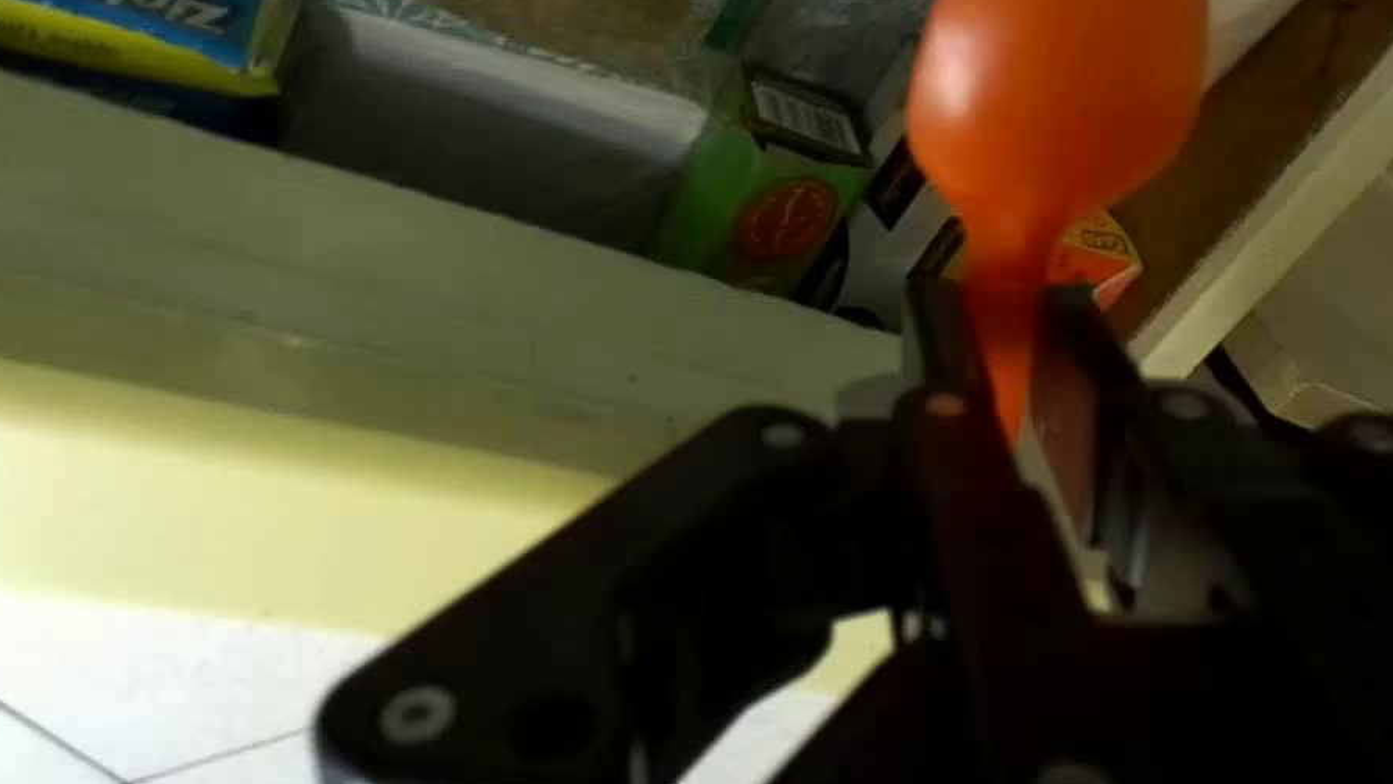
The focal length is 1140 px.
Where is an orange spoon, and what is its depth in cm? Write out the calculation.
Location: (1057, 83)
Endpoints: (915, 63), (1143, 181)
Span in pixels = sqrt((1143 - 915)**2 + (181 - 63)**2) = 257 px
Real span ~ 3.6 cm
Depth = focal length * real span / span in pixels = 1140 * 3.6 / 257 = 16.0 cm
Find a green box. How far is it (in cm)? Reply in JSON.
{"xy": [779, 169], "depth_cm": 36.4}
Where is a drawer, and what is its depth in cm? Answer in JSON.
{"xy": [24, 211], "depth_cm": 21.9}
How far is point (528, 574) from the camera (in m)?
0.098
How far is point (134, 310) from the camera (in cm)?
20.5
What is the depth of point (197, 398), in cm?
19.7
